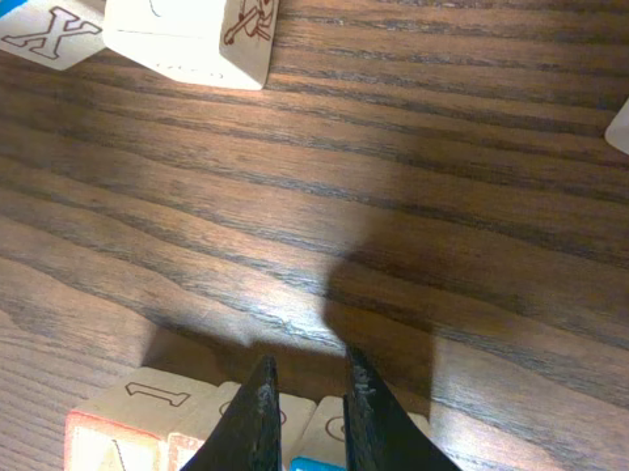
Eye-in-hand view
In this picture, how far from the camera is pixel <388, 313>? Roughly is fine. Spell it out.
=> eleven centimetres
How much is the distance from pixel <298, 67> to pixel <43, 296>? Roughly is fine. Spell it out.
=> eleven centimetres
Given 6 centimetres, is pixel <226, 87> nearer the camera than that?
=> no
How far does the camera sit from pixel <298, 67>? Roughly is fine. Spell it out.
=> twelve centimetres
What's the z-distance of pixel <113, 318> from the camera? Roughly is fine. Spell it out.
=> fourteen centimetres
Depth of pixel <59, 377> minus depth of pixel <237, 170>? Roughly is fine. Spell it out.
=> two centimetres
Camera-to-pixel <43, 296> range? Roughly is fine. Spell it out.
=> fourteen centimetres
